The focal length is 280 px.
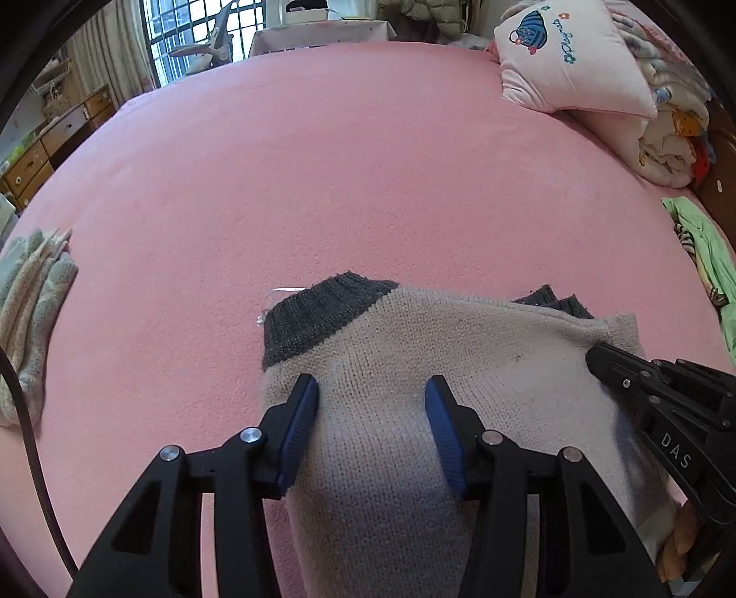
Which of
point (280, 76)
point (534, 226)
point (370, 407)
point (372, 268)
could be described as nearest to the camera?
point (370, 407)

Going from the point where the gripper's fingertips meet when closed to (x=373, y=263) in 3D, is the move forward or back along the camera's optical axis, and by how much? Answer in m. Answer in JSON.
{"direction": "forward", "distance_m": 0.056}

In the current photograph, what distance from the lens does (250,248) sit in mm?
189

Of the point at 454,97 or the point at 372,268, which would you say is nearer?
the point at 372,268

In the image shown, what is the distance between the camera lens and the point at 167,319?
0.518 feet

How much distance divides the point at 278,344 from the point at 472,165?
267mm

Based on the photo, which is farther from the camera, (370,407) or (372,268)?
(372,268)

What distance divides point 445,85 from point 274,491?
0.676 m

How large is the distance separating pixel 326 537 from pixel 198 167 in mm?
348

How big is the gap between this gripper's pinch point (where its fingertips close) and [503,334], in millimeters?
77

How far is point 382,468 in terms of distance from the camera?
0.098 metres

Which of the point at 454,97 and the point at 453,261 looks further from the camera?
the point at 454,97

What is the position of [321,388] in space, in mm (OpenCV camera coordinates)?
(-19, 33, 117)

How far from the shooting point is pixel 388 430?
0.107 metres

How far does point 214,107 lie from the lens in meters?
0.359

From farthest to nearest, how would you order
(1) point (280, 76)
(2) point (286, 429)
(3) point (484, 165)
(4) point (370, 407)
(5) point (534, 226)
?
1. (1) point (280, 76)
2. (3) point (484, 165)
3. (5) point (534, 226)
4. (4) point (370, 407)
5. (2) point (286, 429)

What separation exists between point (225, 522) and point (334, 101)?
46.9 cm

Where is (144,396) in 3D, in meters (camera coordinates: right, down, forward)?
(-0.137, 0.052, 0.129)

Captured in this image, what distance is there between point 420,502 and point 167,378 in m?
0.153

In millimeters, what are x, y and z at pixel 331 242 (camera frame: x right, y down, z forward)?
(-25, -48, 193)

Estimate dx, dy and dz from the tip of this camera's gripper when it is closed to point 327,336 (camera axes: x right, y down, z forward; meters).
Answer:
(-0.018, -0.023, 0.001)

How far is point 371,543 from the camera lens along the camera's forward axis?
3.10 inches

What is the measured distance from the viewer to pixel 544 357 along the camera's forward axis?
0.132 metres

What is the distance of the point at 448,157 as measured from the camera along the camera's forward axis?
265 millimetres

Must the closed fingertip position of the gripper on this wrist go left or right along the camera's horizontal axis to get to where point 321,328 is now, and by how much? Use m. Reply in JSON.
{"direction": "left", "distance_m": 0.021}

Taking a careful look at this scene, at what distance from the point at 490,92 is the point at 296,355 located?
70.2 cm

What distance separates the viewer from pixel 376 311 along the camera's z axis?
13.8 centimetres
